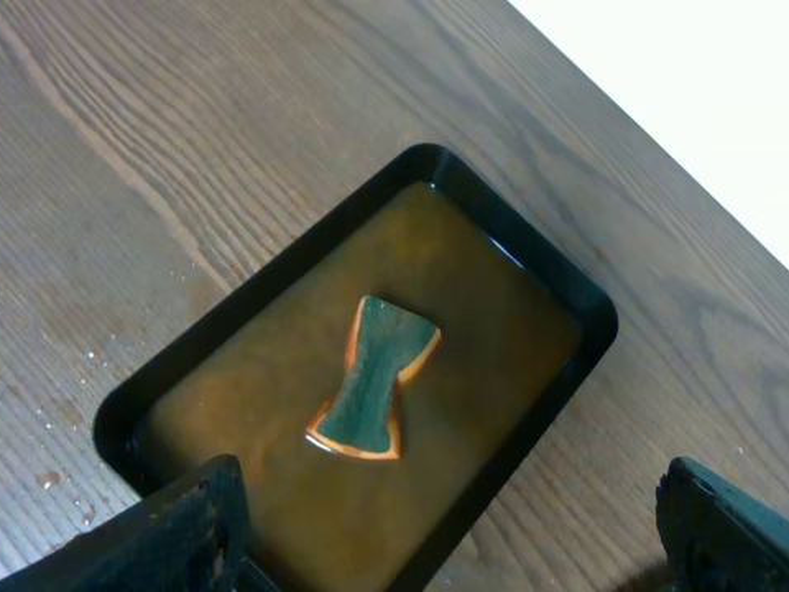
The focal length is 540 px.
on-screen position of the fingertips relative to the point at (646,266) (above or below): below
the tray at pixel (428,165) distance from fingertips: 318 millimeters
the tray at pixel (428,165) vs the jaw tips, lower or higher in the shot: higher
